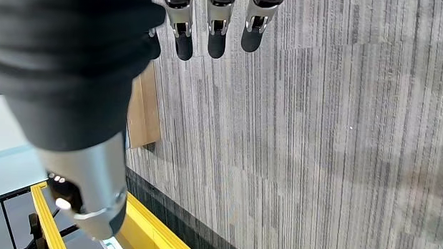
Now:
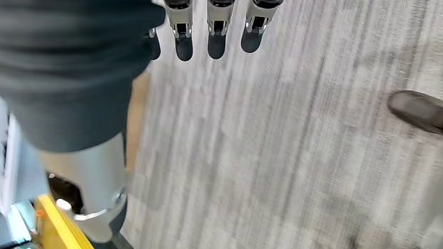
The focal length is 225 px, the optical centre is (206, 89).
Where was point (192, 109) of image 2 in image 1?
[189, 74]
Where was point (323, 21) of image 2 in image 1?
out of view
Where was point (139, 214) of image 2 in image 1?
[174, 173]
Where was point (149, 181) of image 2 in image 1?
[174, 144]
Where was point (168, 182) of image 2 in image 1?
[187, 141]
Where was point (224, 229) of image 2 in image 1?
[234, 166]
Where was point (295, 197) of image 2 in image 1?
[279, 123]
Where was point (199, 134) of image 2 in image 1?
[199, 93]
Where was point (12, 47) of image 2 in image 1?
on the gripper
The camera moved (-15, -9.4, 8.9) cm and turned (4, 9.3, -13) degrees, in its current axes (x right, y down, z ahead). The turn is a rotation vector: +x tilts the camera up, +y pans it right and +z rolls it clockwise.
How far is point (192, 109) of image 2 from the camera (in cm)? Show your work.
In image 1: (189, 74)
Lens distortion: small
Without the rotation = (189, 74) rotated by (-4, -9.3, 13) degrees = (154, 82)
Parallax in x = 154 - 192 = -38 px
Pixels from centre = 154 - 206 = -52 px
Depth = (focal length · move right - pixels from centre · move ahead) / parallax = (225 · (-15) - (-52) · 8.9) / (-38) = (-3375 - (-462.8)) / (-38) = -2912.2 / (-38) = 76.6 cm
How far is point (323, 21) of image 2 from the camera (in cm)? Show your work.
In image 1: out of view, so can't triangulate
Depth by eye ≈ 51.9 cm
